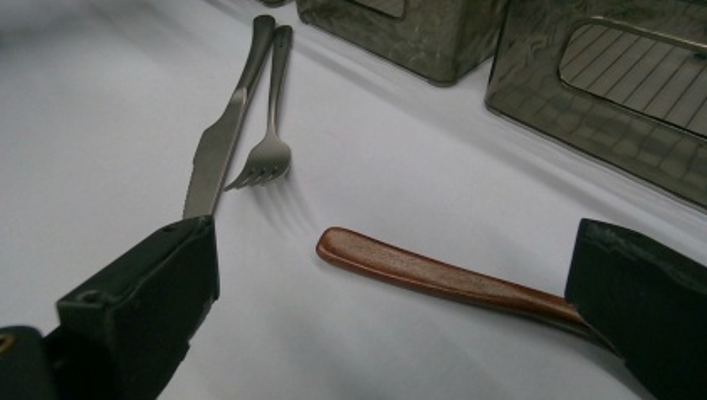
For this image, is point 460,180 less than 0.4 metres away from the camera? yes
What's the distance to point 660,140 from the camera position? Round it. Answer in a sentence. Along the camera's viewing axis, point 660,140 is 0.15 metres out.
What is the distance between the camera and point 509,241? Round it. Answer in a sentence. The depth of point 509,241 is 0.15 metres.
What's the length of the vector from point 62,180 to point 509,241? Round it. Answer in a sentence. Between point 62,180 and point 509,241, the distance is 0.23 metres.
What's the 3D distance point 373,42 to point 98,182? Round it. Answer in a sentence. A string stretched from point 373,42 to point 98,182 would measure 0.18 metres.
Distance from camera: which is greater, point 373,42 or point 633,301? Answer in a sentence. Seen from the camera, of point 373,42 and point 633,301 the further one is point 373,42.
